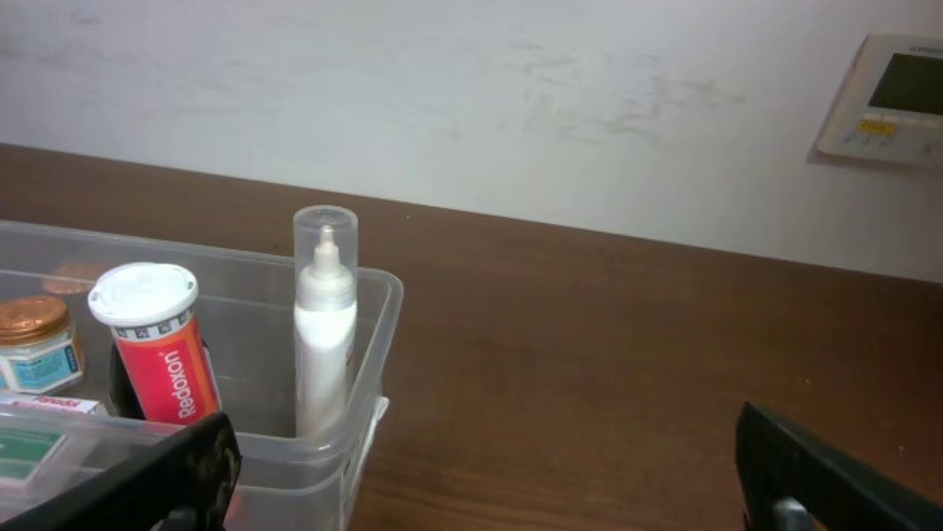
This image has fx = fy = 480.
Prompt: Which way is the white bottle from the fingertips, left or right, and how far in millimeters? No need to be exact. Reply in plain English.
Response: The lateral offset of the white bottle from the gripper fingertips is 70 millimetres left.

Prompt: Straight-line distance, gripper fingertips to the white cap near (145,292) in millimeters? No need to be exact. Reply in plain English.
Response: From the end effector fingertips to the white cap near (145,292) it is 152 millimetres.

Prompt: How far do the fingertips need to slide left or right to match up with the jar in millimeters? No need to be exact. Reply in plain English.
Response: The left/right displacement of the jar relative to the tool tip is 253 millimetres left.

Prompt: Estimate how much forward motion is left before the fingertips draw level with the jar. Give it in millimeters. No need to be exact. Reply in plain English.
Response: Counting only the direction the gripper points, the jar is ahead of the jaw tips by 159 millimetres.

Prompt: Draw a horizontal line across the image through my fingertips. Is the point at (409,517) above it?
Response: No.

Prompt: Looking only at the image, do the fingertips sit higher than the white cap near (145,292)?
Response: No.

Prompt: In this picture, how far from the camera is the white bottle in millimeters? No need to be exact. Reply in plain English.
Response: The white bottle lies at roughly 235 millimetres from the camera.

